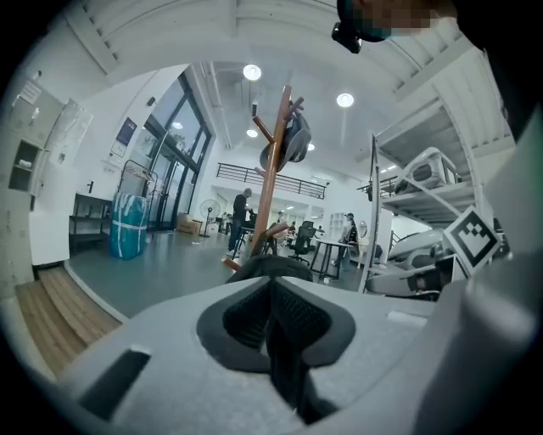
Say the depth of point x=358, y=208. I need it in m. Digits only.

4.86

From where the camera stands, is point x=357, y=123 or point x=187, y=261 closer?

point x=187, y=261

Between point x=249, y=140 and point x=196, y=158, which is at greater depth?

point x=249, y=140

